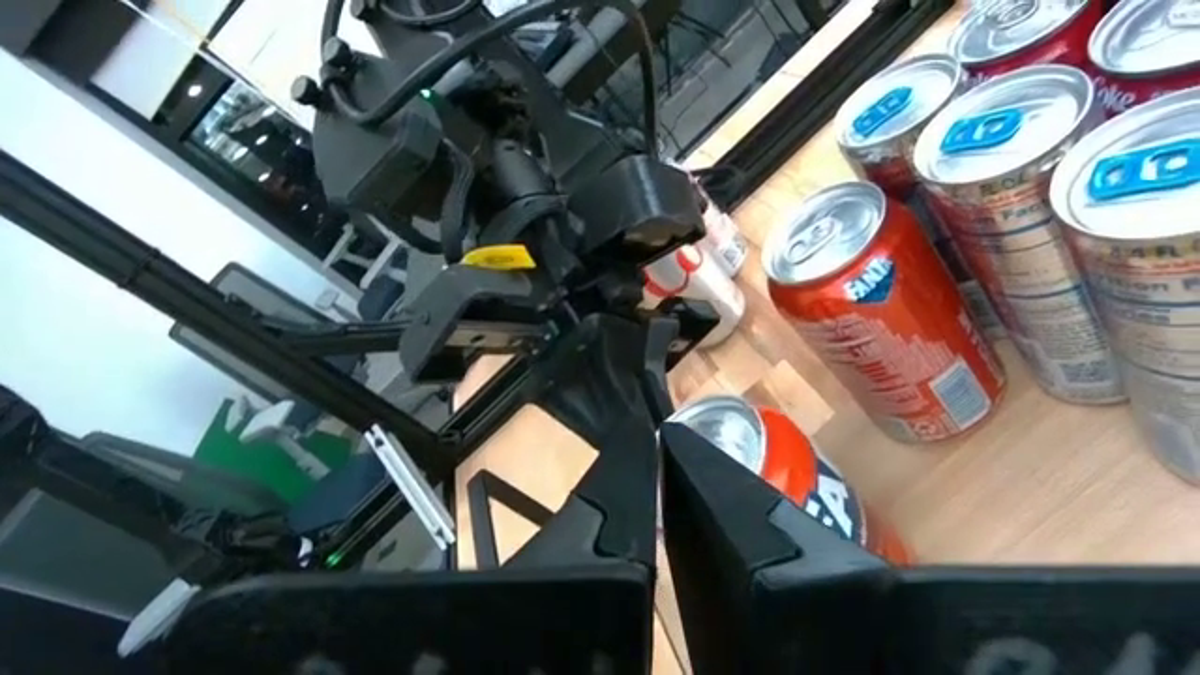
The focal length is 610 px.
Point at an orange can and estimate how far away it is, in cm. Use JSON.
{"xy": [865, 291], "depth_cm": 22.7}
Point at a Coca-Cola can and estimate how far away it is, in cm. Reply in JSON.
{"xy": [1144, 45], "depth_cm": 19.4}
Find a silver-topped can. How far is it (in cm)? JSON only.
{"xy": [994, 143], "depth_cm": 19.7}
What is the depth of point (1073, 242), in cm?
16.5
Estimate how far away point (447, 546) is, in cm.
61.9
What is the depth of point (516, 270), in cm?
24.9
